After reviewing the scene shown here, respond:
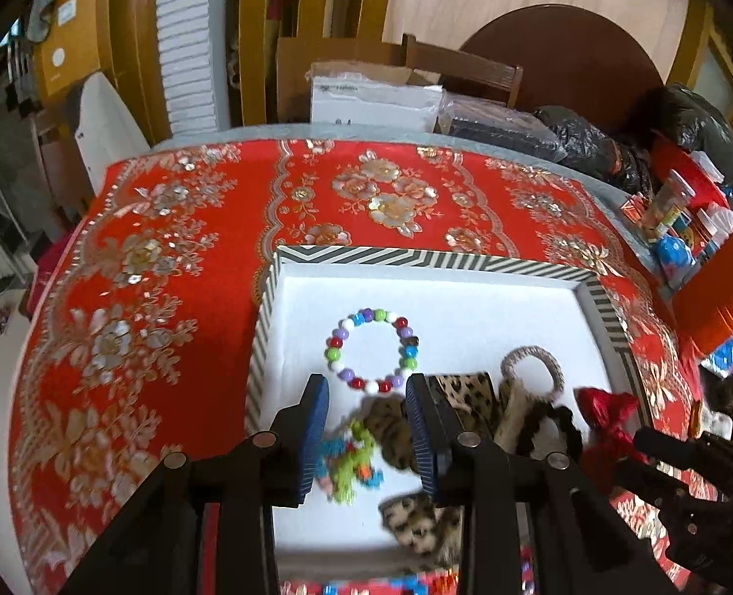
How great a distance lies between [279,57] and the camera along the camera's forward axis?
62.7 cm

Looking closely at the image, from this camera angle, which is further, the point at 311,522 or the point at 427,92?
the point at 427,92

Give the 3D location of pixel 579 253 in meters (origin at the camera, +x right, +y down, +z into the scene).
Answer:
(0.294, -0.063, 0.341)

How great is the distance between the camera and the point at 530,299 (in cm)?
26.9

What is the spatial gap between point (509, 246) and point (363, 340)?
21.3 centimetres

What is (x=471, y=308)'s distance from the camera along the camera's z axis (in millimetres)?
253

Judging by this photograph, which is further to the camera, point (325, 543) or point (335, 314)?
point (335, 314)

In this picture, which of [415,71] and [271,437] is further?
[415,71]

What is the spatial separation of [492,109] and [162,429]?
841mm

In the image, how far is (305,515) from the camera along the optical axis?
14.6 cm

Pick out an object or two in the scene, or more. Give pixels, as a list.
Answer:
- bead bracelet [372, 351]

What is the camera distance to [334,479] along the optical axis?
5.98 inches

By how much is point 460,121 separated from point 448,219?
325 mm

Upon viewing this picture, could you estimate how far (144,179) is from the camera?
12.88 inches

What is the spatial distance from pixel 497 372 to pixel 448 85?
40.63 inches

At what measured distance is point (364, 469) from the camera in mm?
154

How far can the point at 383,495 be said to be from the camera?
15.9cm

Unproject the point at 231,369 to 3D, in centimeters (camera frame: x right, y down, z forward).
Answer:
(-9.7, 5.2, 19.9)
